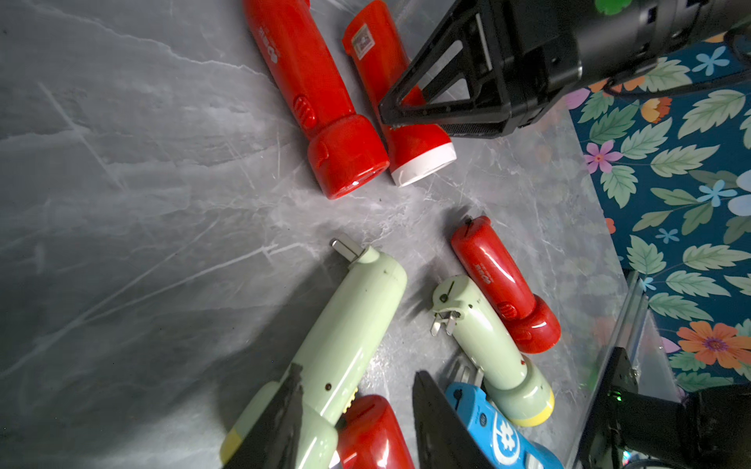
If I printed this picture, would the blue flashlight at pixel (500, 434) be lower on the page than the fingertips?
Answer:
yes
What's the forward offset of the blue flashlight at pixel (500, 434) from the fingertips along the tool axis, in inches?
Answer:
1.7 in
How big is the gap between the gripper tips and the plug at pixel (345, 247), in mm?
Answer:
88 mm
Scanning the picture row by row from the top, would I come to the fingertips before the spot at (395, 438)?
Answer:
yes
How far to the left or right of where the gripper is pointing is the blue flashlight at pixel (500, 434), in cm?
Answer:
9.8 cm to the right
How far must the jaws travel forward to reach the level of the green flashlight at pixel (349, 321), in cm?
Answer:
4.0 cm
